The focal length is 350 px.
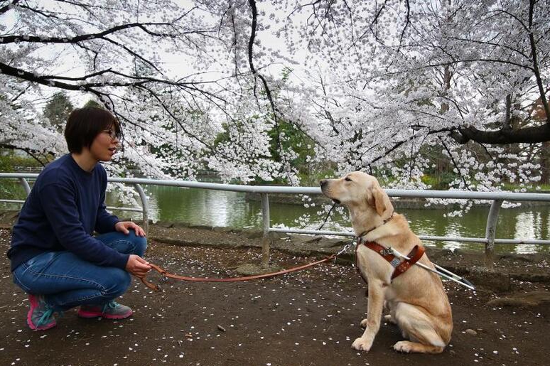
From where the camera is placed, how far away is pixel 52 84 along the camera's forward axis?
21.5ft

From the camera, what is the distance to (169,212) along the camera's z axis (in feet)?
52.0

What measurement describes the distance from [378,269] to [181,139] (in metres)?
6.53

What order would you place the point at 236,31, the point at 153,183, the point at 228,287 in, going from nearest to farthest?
the point at 228,287 < the point at 153,183 < the point at 236,31

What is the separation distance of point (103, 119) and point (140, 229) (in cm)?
90

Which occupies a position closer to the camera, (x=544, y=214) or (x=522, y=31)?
(x=522, y=31)

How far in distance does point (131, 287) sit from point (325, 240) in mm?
2832

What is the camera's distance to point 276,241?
5.22m

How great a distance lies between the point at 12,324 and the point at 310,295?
2.42 m

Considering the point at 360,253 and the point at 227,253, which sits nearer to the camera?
the point at 360,253

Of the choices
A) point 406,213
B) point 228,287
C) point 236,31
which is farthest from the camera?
point 406,213

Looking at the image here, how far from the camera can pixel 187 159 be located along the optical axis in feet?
27.3

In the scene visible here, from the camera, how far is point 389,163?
338 inches

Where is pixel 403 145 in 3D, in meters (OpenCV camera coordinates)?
(2.84, -0.83, 7.67)

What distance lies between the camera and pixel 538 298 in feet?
10.6

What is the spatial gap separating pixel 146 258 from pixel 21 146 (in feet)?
22.5

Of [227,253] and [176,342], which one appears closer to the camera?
[176,342]

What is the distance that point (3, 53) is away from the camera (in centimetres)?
748

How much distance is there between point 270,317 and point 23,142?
949 cm

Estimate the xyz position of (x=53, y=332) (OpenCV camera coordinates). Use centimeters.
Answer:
(-153, 103, 242)

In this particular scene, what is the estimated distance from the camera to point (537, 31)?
4823 mm

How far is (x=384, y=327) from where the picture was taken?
2.73 metres

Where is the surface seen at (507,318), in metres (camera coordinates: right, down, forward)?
(1.96, 1.15, 2.98)
